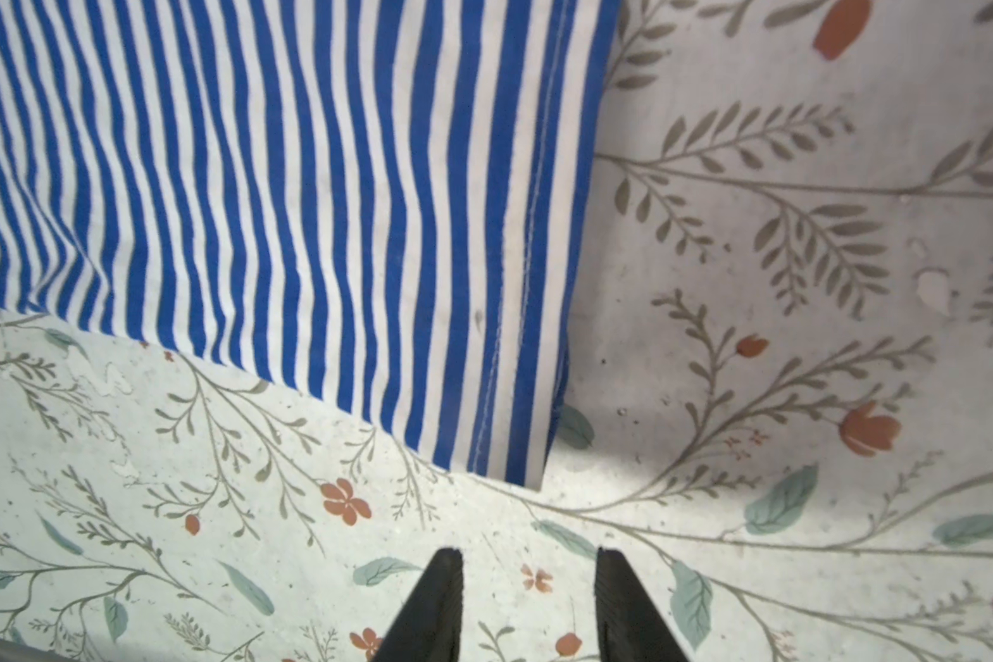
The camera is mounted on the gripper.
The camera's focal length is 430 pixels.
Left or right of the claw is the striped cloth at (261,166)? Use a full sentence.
Relative to the end effector, the striped cloth at (261,166) falls on the left.
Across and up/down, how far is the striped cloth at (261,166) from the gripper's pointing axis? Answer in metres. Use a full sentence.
To line the gripper up with the striped cloth at (261,166) in its own frame, it should move 0.075 m to the left and 0.074 m up.
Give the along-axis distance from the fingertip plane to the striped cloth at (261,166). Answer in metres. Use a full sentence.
Counting only the direction the gripper points, the striped cloth at (261,166) is ahead of the jaw tips by 0.062 m.
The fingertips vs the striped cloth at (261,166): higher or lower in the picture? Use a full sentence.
In the picture, the fingertips appear lower than the striped cloth at (261,166).
